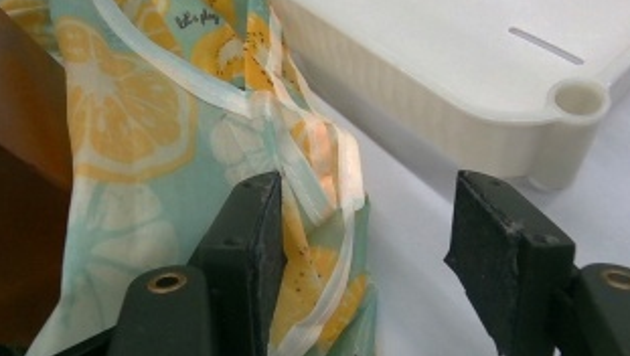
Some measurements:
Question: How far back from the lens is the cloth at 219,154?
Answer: 101 mm

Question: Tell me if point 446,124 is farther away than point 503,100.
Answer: no

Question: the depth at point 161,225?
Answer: 92 mm

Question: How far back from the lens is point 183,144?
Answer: 101 mm

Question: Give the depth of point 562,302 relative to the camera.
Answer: 67 mm

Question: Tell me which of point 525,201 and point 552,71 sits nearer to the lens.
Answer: point 525,201

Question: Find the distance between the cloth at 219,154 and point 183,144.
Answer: 8 mm

